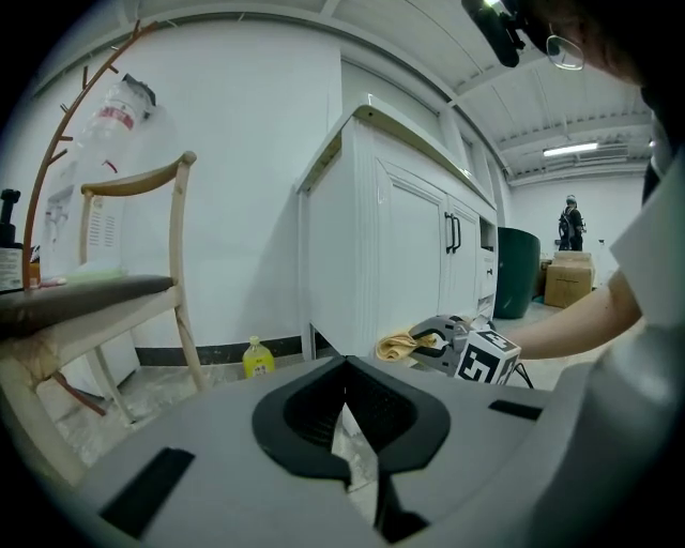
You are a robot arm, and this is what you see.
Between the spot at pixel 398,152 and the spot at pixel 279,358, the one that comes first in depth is the spot at pixel 398,152.
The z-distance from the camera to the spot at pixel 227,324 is 23.5in.
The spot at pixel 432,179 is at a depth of 15.0in.
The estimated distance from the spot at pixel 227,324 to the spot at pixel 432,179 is 36.2in.
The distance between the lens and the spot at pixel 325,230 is 17.6in.
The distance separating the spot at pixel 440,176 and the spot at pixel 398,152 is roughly 7.3in.
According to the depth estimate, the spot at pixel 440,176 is 15.8in from the camera.
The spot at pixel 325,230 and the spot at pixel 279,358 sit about 24.7in from each other.
